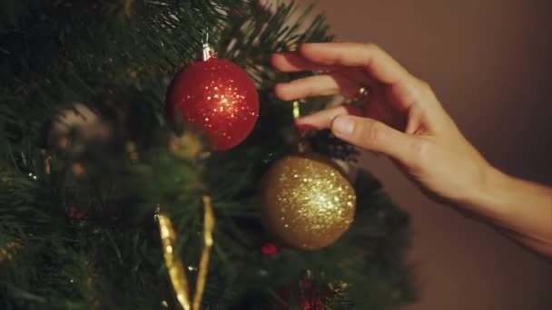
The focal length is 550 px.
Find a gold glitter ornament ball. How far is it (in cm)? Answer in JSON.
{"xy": [307, 201], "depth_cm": 33.8}
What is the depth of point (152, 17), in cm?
33.4
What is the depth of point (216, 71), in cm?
31.7
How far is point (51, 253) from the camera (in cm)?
32.4
